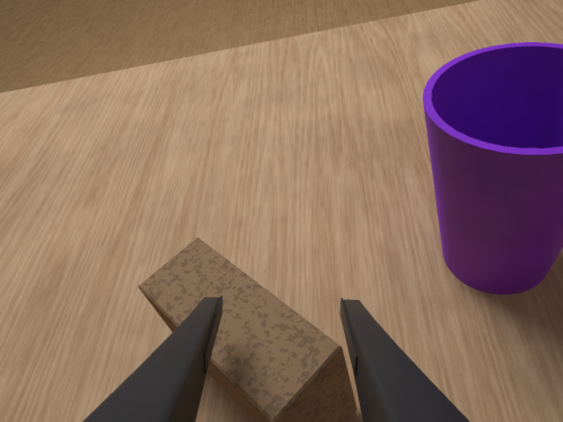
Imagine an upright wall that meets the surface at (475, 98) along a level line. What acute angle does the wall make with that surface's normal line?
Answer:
83 deg
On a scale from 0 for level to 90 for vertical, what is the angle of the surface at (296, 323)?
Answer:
0 deg
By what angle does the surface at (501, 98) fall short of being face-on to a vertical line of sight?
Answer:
83 deg
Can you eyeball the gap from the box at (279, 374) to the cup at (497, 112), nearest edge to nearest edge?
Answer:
2.8 in
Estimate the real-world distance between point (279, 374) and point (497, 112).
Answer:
5.7 in
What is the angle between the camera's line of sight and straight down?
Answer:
46 deg
